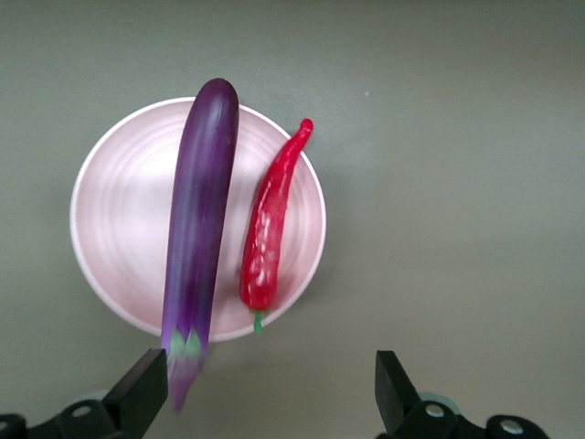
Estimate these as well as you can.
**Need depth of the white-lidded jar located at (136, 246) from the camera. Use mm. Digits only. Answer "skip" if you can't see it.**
skip

**Please report the distance between the lens and the pink plate located at (119, 228). Use mm. Digits only. Answer "skip" if you can't see it.**
286

**Measure the straight-line distance from the spot at pixel (164, 216) to the purple eggplant located at (196, 238). Use mm. Digits only. Answer "skip" if you can't see it.**
64

